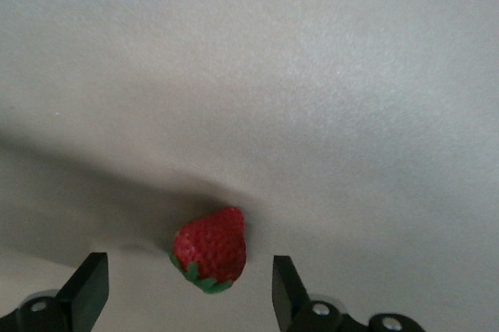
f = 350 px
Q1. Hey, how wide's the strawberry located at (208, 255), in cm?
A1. 3.0

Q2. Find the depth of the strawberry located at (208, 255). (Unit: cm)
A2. 13.8

